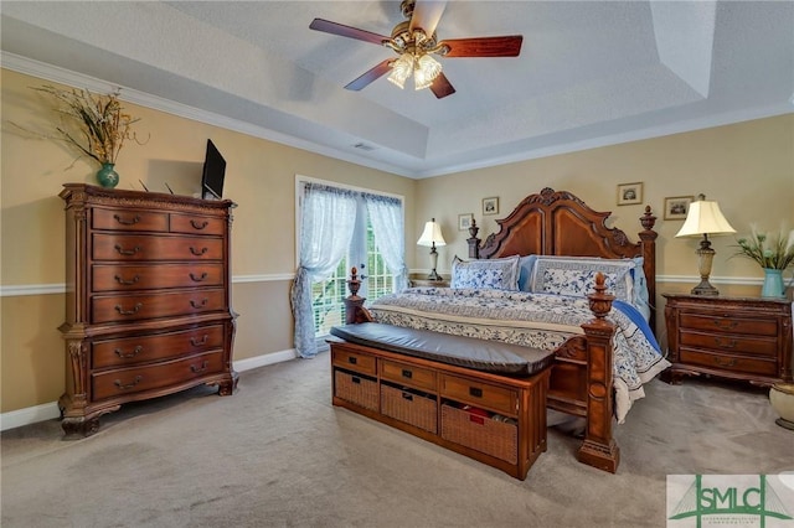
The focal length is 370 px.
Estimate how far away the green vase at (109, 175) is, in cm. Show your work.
Opposite edges: (107, 163), (107, 188)
Real size ~ 19.7 cm
Size in pixels = 188 - 163 = 25 px
Distance from the camera = focal length * real size / size in pixels = 370 * 19.7 / 25 = 291.6 cm
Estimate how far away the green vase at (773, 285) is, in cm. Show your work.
Opposite edges: (773, 268), (773, 298)
Real size ~ 25.9 cm
Size in pixels = 298 - 268 = 30 px
Distance from the camera = focal length * real size / size in pixels = 370 * 25.9 / 30 = 319.4 cm
